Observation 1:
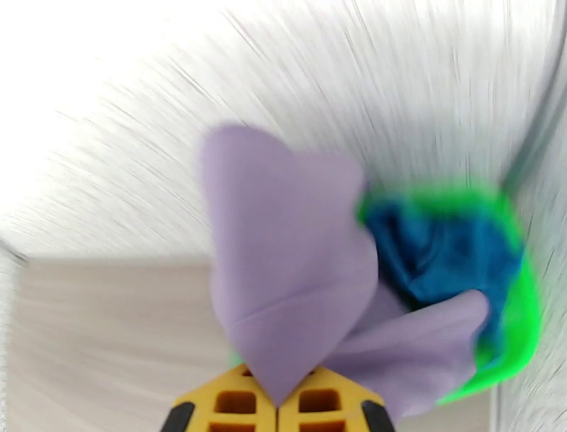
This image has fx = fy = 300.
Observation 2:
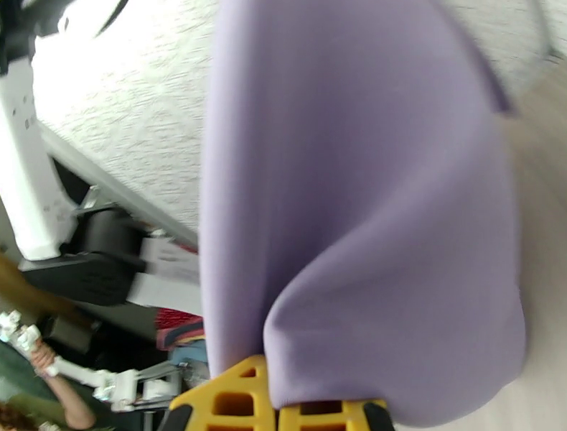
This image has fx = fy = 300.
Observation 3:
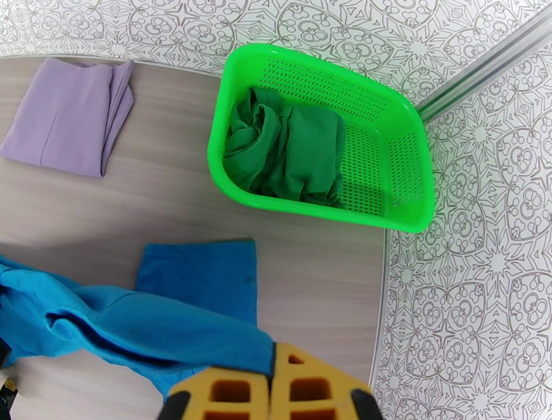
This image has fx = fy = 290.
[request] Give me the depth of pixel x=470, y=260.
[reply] 36.1 cm.
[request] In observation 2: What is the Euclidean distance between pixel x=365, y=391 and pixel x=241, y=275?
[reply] 4.5 cm.
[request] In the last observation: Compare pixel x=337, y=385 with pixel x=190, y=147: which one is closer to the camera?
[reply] Pixel x=337, y=385.
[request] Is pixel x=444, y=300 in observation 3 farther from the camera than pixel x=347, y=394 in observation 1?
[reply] Yes.
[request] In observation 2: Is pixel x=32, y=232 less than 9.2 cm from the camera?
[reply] No.
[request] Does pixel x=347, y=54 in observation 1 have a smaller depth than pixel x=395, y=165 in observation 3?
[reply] Yes.
